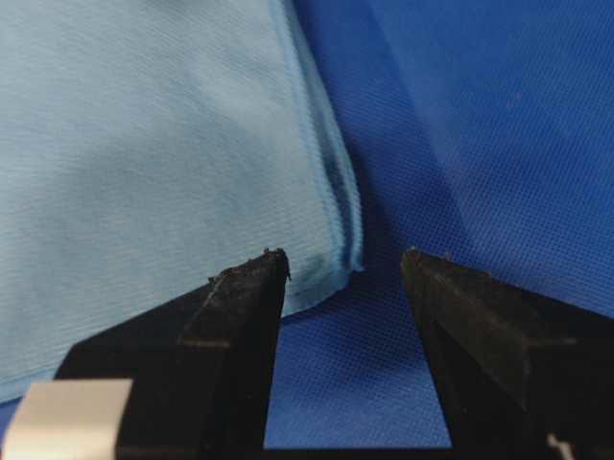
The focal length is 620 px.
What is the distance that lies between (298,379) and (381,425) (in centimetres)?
2.5

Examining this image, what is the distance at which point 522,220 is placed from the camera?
0.180 meters

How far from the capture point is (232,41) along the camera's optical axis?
0.624 feet

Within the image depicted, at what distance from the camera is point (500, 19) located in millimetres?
192

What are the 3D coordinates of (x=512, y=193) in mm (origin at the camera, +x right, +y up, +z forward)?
(61, 13, 181)

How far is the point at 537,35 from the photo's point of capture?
19.1cm

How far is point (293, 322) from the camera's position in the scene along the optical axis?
0.567 feet

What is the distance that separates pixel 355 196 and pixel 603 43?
92mm

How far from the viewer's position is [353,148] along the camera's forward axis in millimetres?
183

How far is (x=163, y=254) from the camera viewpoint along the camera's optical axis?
17.5cm

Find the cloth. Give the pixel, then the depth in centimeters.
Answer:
(480, 126), 18.5 centimeters

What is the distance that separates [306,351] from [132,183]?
6.8cm

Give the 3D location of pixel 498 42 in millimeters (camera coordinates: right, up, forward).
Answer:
(59, 60, 190)

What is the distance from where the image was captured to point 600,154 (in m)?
0.183

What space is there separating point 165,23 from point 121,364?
138 millimetres
